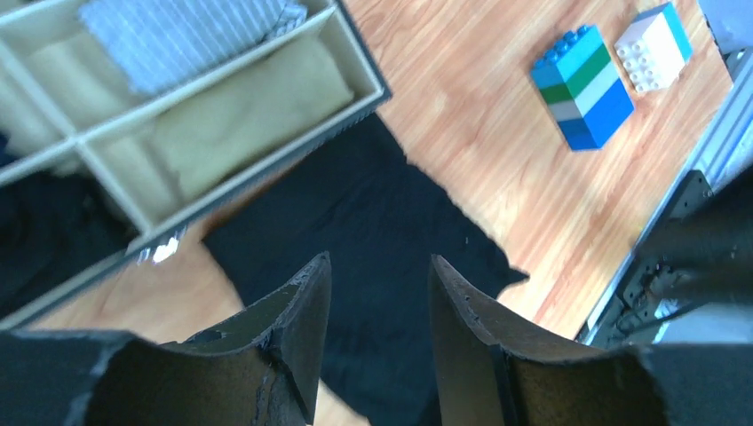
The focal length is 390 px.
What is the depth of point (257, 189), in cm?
26.9
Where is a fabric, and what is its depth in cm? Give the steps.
Position in the image: (249, 114)
Edge pixels: (165, 163), (334, 61)
Span in pixels = √((334 − 165)² + (163 − 61)²) = 197 px
Actual span ≈ 11.3 cm
Distance from the camera = focal length × actual span ÷ span in pixels = 390 × 11.3 ÷ 197 = 22.4 cm
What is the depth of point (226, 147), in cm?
22.0
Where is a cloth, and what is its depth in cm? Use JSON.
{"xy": [356, 206], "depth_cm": 29.5}
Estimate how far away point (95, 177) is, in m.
0.21
